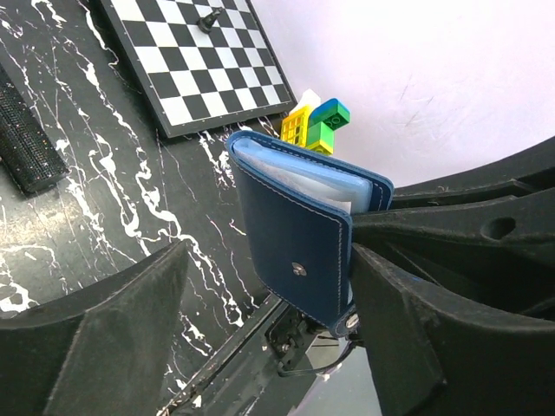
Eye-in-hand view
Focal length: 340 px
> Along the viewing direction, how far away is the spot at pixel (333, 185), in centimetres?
14.0 cm
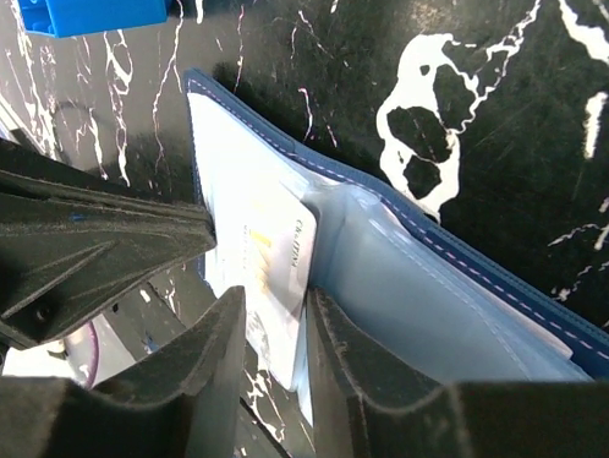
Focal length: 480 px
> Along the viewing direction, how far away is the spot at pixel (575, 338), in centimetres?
9.6 cm
